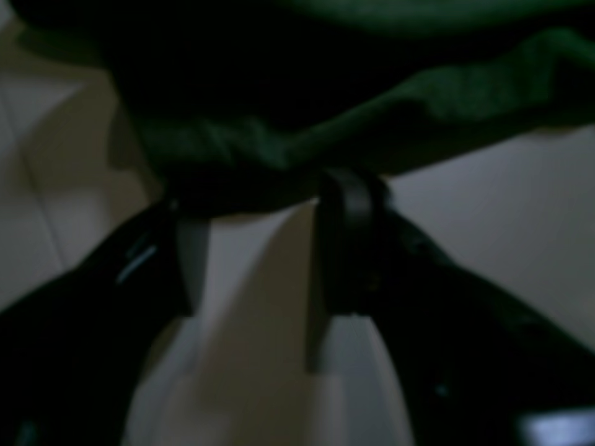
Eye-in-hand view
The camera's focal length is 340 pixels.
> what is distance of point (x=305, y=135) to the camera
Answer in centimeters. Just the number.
11.4
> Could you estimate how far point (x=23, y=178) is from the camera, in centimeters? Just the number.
11.2
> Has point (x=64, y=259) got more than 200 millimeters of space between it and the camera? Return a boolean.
false
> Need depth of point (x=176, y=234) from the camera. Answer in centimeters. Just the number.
8.5
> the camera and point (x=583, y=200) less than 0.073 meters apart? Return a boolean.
false
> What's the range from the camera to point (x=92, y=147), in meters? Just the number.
0.117
